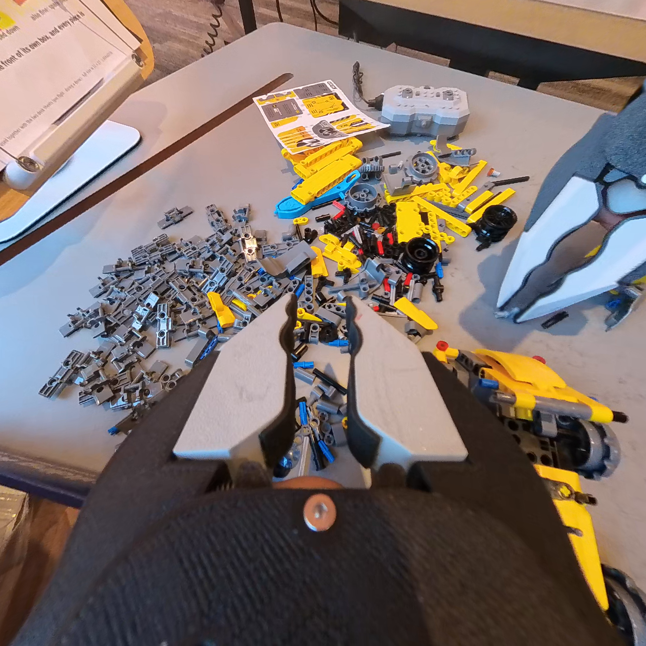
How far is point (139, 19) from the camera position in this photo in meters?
2.262

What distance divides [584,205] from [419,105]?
0.242m

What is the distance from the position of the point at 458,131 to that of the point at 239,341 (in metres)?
0.395

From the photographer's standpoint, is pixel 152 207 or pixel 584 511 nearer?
pixel 584 511

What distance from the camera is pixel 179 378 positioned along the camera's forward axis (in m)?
0.210

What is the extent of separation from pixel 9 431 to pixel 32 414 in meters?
0.017

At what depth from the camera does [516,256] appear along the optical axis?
0.701 ft

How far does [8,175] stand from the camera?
0.721 ft

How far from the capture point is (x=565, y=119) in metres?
0.363

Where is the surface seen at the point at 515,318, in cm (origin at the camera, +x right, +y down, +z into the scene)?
(16.3, -0.4, 22.9)

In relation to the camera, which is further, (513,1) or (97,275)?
(513,1)

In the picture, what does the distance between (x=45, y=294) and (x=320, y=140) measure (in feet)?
1.091

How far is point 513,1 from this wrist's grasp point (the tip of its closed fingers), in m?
0.511

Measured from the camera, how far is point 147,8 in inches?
92.78

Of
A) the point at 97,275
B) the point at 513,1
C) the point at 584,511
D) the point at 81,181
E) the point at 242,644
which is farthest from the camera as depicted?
the point at 513,1

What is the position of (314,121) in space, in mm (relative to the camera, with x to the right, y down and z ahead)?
(-12, -277, 374)

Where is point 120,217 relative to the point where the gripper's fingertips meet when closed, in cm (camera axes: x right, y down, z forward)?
(-22.4, -10.2, 14.9)

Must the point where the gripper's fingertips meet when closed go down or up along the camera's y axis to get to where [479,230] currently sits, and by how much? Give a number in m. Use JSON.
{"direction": "up", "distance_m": 0.078}

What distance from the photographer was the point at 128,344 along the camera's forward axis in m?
0.225

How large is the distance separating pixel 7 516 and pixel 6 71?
33.8 cm

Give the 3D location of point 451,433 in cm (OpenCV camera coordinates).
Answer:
(3.2, 2.8, 6.8)

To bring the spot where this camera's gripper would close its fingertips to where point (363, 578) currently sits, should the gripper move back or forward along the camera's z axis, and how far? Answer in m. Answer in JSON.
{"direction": "back", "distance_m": 0.110}

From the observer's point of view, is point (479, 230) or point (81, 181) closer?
point (479, 230)

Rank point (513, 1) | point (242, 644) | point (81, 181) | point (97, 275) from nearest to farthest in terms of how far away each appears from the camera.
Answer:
point (242, 644) → point (97, 275) → point (81, 181) → point (513, 1)

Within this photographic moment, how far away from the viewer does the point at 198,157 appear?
347 millimetres

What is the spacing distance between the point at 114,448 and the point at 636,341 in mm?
411

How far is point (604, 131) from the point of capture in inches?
6.58
